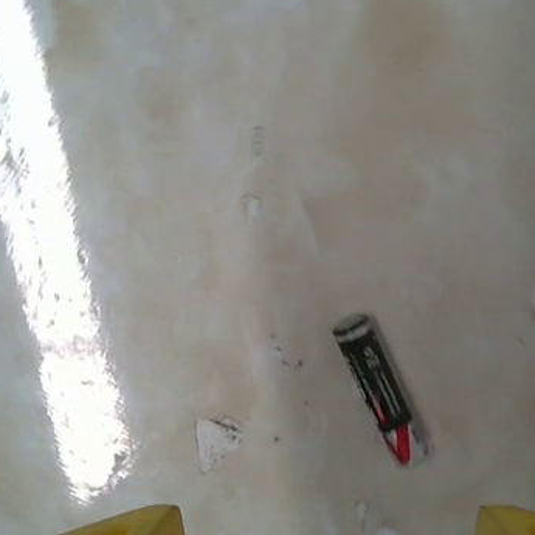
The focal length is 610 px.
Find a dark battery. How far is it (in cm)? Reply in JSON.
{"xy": [355, 334], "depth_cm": 15.8}
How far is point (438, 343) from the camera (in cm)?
16.6
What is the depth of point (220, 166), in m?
0.153
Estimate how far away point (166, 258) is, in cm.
15.6
